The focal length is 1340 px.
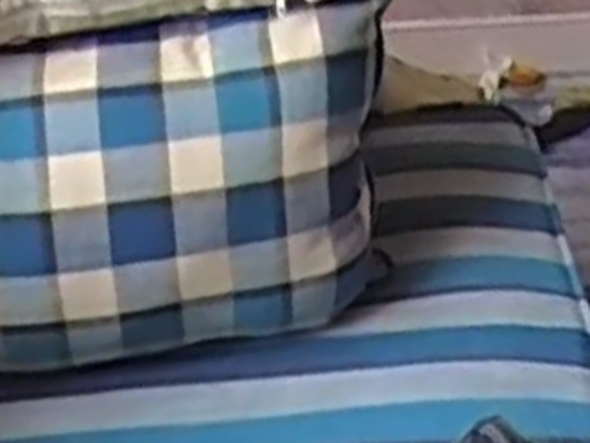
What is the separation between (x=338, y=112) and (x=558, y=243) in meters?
0.31

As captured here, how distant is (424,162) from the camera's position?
1.38 m

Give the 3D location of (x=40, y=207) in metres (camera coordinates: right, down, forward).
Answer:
(-0.189, -0.011, 1.021)

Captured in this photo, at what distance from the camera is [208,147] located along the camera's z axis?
40.99 inches

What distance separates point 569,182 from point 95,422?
107.6cm

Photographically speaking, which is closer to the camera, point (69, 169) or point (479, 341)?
point (69, 169)

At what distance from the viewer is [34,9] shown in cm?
98.9

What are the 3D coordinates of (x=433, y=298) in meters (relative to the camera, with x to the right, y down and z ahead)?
(0.125, 0.070, 1.217)

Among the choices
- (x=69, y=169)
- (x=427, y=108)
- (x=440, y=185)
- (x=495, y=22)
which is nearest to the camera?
(x=69, y=169)

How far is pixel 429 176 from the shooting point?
1.35 m

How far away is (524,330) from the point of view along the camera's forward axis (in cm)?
119.2

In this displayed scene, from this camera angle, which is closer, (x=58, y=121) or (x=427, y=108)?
(x=58, y=121)

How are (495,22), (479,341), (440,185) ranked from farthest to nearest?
(495,22) → (440,185) → (479,341)

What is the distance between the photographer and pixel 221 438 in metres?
1.09

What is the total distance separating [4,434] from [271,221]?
10.70 inches

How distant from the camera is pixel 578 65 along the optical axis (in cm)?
217.6

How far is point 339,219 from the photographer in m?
1.12

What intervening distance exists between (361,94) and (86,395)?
1.076 feet

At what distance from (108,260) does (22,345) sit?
0.323ft

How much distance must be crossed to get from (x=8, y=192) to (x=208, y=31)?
7.67 inches

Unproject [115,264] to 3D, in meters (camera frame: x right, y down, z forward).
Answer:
(-0.137, 0.033, 1.046)

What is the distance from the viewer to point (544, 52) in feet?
7.07
